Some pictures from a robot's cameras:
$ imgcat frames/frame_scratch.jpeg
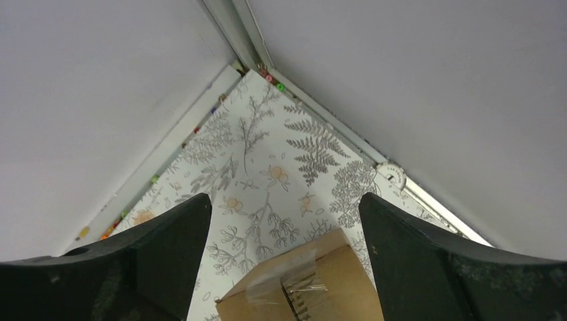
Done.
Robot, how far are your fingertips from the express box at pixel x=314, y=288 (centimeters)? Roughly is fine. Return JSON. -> {"result_cm": 6}
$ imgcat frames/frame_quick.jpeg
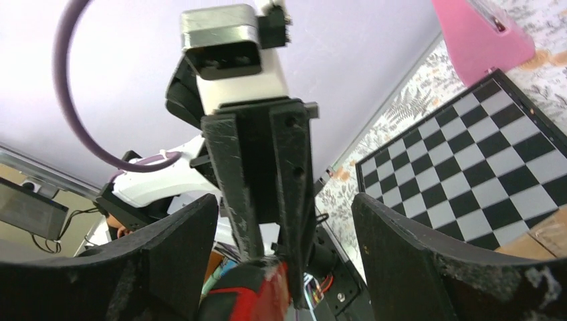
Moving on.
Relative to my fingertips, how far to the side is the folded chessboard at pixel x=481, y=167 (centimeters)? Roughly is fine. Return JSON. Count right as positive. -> {"right_cm": 29}
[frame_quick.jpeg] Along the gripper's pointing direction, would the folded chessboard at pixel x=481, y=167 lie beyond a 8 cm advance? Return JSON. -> {"result": true}
